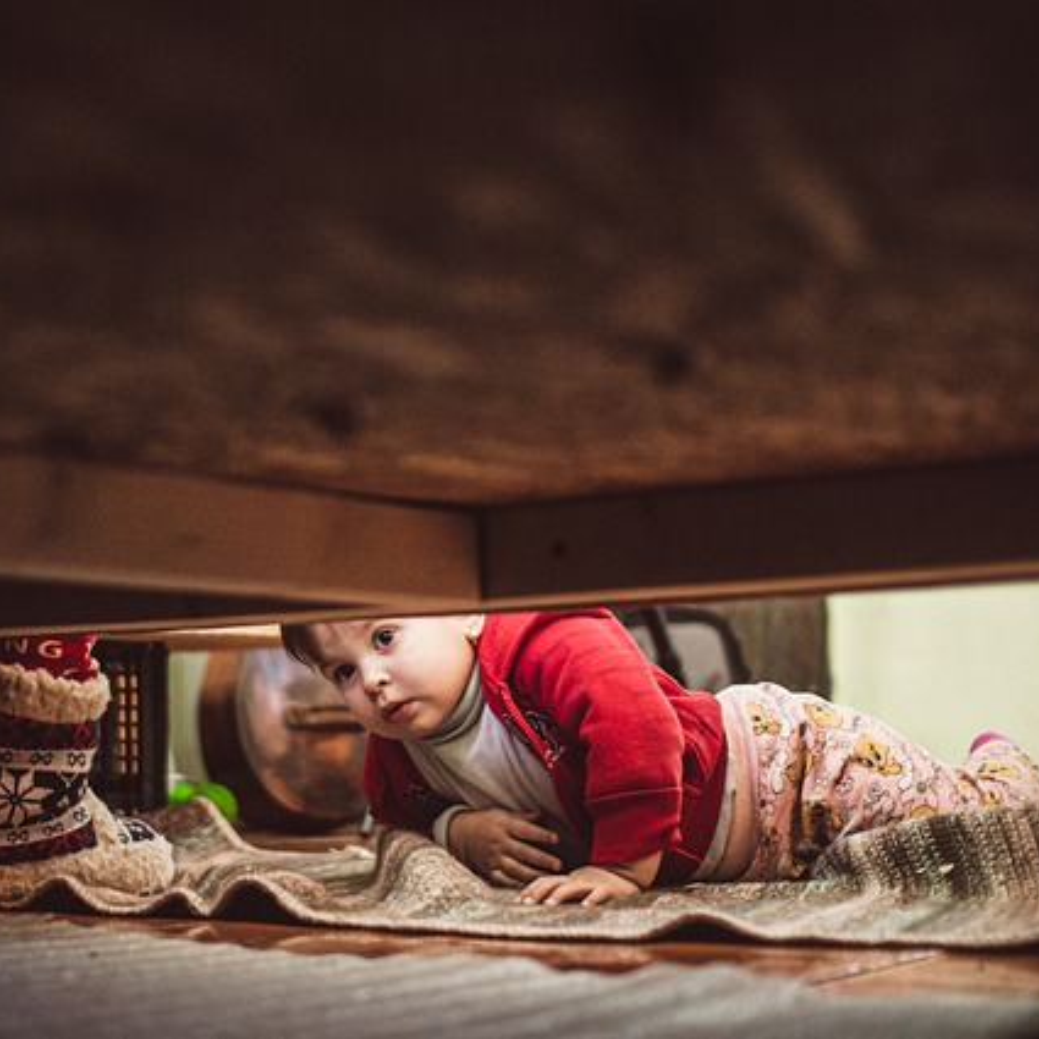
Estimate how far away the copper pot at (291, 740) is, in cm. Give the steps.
Endpoints: (278, 648), (278, 832)
Physical size ~ 32.2 cm
Size in the image = 832 - 648 = 184 px
Focal length ~ 1620 px
Distance from the camera = focal length * physical size / size in the image = 1620 * 32.2 / 184 = 283.5 cm
